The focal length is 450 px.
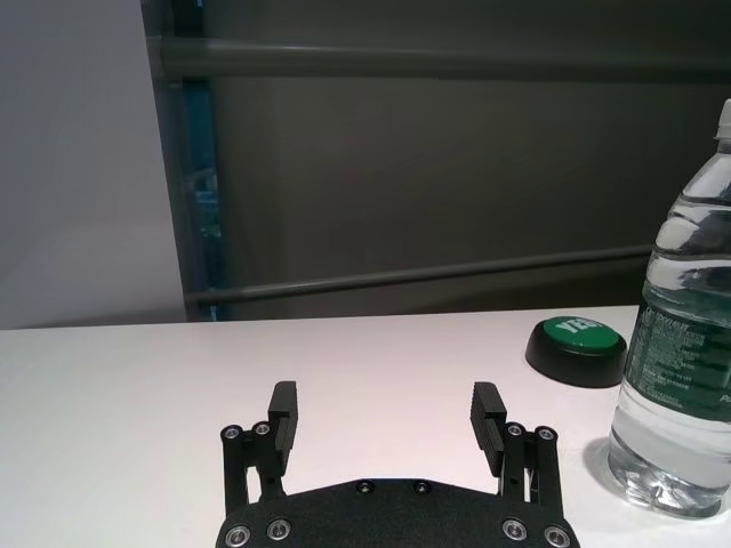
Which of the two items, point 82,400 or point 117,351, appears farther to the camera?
point 117,351

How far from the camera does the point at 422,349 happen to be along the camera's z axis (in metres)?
0.457

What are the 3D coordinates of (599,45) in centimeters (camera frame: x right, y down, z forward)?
(45.6, -43.9, 85.2)

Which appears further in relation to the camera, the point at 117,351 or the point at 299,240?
the point at 299,240

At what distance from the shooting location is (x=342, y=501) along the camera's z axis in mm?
103

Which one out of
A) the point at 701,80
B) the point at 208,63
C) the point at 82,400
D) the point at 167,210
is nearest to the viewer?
the point at 82,400

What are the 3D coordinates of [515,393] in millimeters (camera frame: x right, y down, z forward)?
(132, 103, 382)

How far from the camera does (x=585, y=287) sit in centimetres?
111.0

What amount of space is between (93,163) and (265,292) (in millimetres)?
327

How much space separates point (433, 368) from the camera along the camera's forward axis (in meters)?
0.422

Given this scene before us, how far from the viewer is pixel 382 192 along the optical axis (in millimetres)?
928

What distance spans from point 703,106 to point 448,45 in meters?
0.673

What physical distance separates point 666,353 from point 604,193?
3.002 feet

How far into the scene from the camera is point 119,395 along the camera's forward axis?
37.8 centimetres

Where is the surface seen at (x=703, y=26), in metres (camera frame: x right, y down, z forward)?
(0.676, -0.489, 0.882)

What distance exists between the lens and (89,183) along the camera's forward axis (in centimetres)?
48.7

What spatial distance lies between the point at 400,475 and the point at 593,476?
126 millimetres

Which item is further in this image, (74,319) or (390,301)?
(390,301)

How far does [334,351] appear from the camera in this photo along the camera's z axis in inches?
17.89

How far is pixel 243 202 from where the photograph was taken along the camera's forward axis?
87.8 centimetres

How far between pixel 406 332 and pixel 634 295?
920 millimetres

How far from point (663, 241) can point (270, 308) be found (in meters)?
0.817

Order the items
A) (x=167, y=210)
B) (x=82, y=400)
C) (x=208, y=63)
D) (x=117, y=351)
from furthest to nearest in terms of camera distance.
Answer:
(x=208, y=63) → (x=167, y=210) → (x=117, y=351) → (x=82, y=400)
